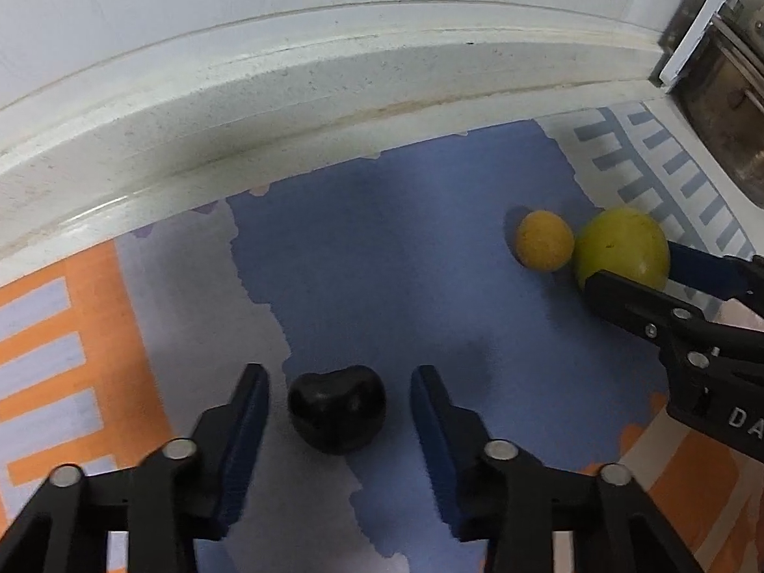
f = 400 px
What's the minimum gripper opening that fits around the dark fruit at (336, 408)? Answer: 2.9 cm.
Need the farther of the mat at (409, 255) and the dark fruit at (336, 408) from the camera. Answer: The mat.
